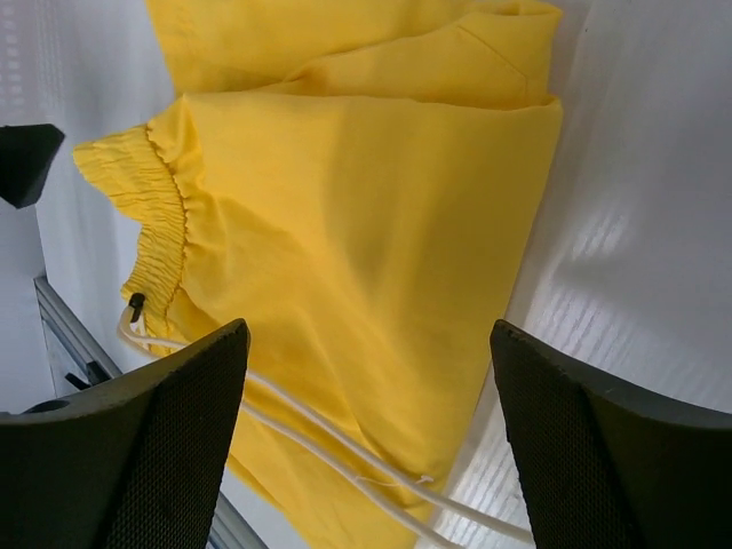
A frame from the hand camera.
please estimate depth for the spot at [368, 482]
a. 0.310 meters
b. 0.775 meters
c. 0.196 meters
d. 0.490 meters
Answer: c
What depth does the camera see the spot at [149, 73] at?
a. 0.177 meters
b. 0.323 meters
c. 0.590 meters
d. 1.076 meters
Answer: b
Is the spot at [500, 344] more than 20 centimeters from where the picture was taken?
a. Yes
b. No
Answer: b
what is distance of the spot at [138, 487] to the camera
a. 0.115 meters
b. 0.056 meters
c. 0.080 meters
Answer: c
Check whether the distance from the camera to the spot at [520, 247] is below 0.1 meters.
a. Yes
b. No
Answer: b
